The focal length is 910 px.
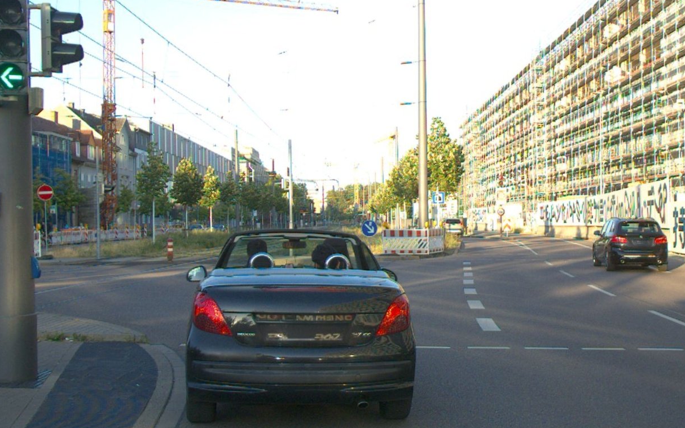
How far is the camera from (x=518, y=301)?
16929mm

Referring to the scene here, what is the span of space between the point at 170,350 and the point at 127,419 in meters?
3.73

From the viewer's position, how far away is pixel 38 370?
8336 mm

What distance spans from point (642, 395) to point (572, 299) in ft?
31.8

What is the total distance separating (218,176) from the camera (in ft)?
237

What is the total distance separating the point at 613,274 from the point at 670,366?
16455mm

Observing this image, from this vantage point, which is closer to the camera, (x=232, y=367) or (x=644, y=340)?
(x=232, y=367)

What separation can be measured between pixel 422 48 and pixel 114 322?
25038 mm

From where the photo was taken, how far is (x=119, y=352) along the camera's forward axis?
10307mm

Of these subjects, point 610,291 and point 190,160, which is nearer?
point 610,291

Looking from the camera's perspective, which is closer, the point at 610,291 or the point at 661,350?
the point at 661,350

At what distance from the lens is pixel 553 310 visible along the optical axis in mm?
15281

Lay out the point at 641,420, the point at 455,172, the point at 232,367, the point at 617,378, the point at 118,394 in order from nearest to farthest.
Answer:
the point at 232,367 < the point at 641,420 < the point at 118,394 < the point at 617,378 < the point at 455,172

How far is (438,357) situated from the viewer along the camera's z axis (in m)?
10.1

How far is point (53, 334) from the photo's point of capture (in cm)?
1114

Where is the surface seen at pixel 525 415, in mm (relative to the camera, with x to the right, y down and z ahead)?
(1437, 1512, 7098)

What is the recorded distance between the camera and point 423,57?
3648cm

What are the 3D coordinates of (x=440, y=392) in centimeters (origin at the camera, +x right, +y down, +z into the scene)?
(87, 151, 805)

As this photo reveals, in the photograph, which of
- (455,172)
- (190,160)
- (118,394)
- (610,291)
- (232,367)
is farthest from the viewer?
(190,160)

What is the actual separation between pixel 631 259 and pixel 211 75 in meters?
19.6

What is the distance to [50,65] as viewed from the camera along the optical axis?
8222 mm

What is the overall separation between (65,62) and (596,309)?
33.8ft

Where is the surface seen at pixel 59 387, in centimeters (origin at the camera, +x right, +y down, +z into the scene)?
(-248, 145, 822)
